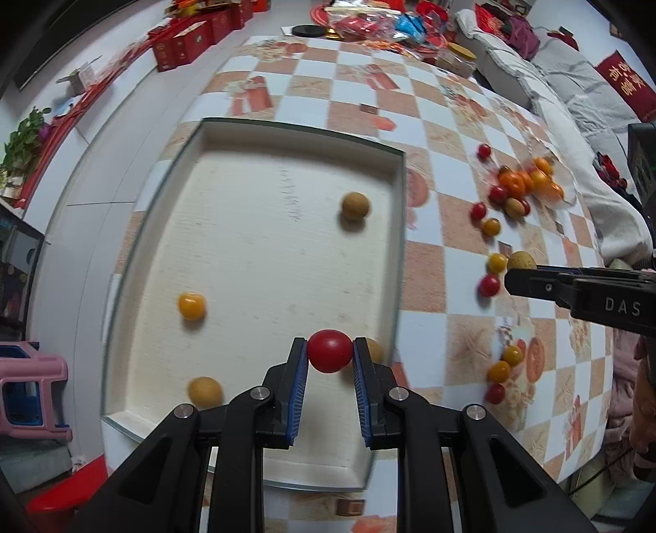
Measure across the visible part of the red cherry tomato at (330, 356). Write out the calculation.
Real size ~ 2.0 cm
Edges: (328, 329), (332, 373)
Size in pixels = sqrt((332 - 328)**2 + (373 - 329)**2) = 44 px
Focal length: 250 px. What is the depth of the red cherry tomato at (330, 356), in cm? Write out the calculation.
Distance from the camera = focal length * real size / size in pixels = 250 * 2.0 / 44 = 11.4 cm
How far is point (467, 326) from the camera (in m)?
0.208
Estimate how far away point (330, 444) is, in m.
0.165
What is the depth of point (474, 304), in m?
0.215
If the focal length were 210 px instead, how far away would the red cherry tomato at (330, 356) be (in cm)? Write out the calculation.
Distance from the camera = focal length * real size / size in pixels = 210 * 2.0 / 44 = 9.5 cm
